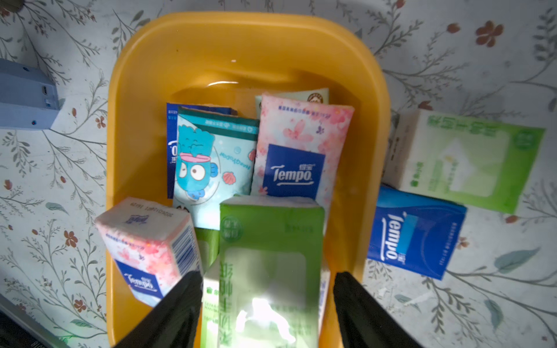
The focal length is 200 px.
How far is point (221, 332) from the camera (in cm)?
9.8
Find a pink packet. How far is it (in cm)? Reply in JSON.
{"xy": [302, 128], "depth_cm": 10.8}
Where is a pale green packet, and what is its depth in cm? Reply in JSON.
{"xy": [271, 228], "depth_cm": 9.2}
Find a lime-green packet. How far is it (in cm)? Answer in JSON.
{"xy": [463, 160], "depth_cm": 12.6}
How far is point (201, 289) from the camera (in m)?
0.087
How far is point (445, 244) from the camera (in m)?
0.135
